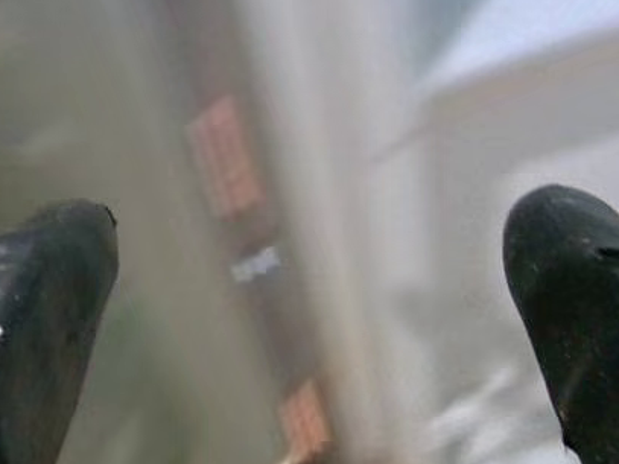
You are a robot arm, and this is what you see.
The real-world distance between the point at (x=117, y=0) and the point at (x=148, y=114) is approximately 0.057 metres.
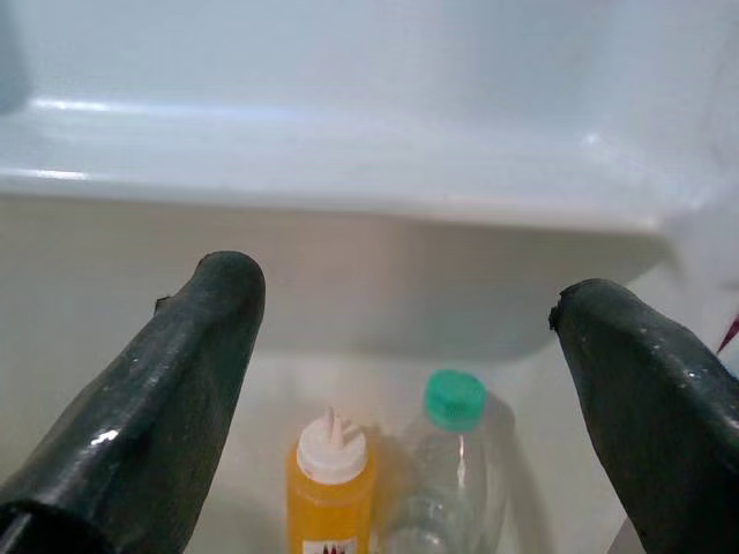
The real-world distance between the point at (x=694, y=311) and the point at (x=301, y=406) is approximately 0.170 metres.
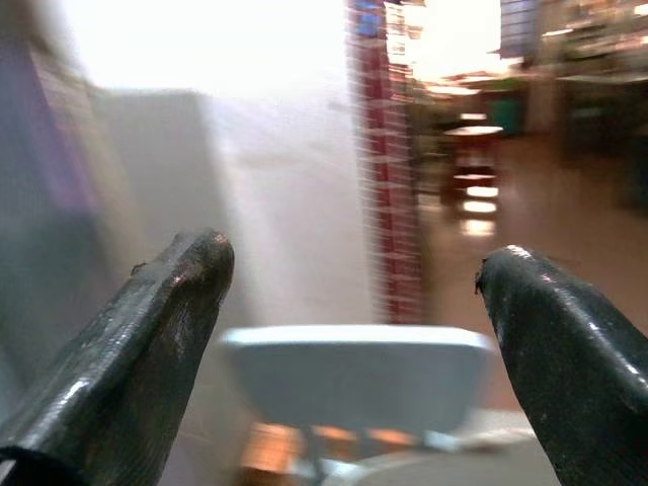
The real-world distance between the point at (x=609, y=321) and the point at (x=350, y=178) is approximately 0.765 metres.
